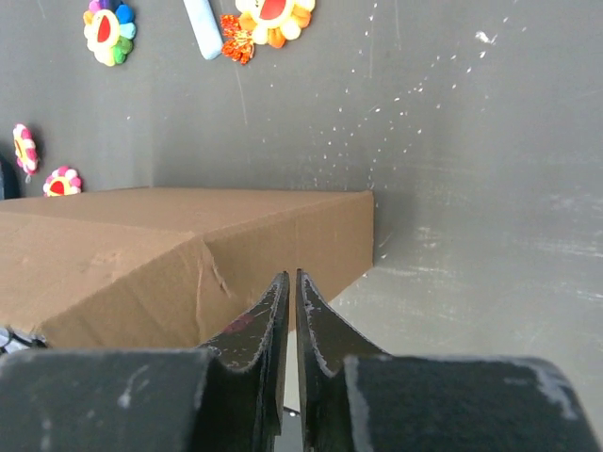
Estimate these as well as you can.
* **distance camera to the surface at column 140, row 105 (inches):** 16
* **the surface at column 328, row 234 camera distance (inches):** 9
* **the surface at column 312, row 347 distance to camera (inches):** 3
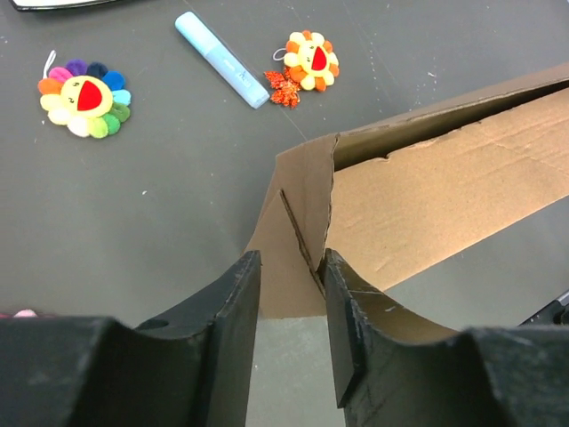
* **distance camera to the surface at column 470, row 21 (inches):** 19
* **the surface at column 3, row 172 camera distance (inches):** 11
* **the surface at column 406, row 269 distance to camera (inches):** 6
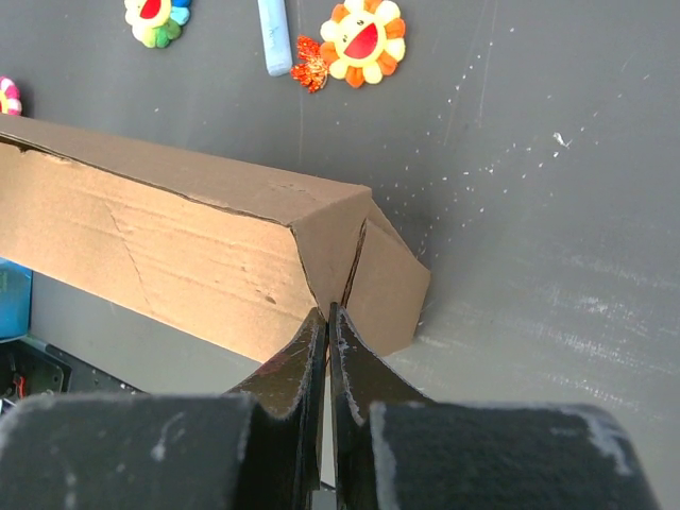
* **distance camera to the surface at column 213, row 336 (inches):** 7
* **the surface at column 664, row 295 camera distance (inches):** 10
* **the surface at column 422, row 227 distance to camera (inches):** 13
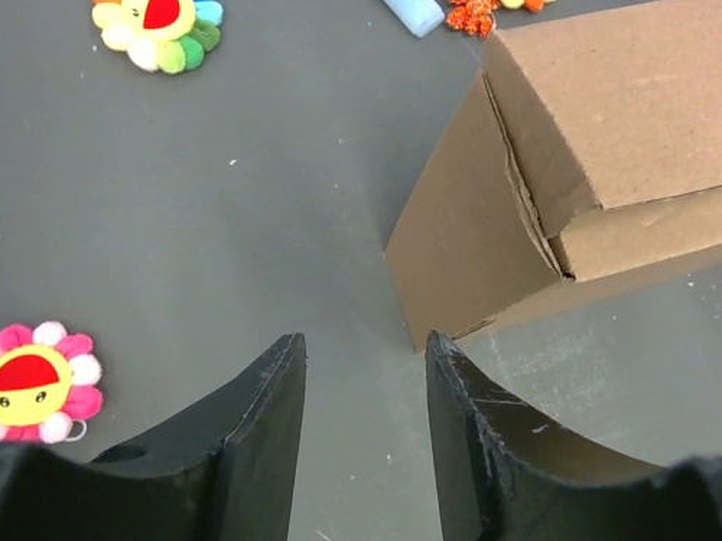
* **distance camera to the surface at column 403, row 12 (inches):** 13
* **the surface at column 341, row 235 camera distance (inches):** 13
* **the surface at column 44, row 35 distance to camera (inches):** 13
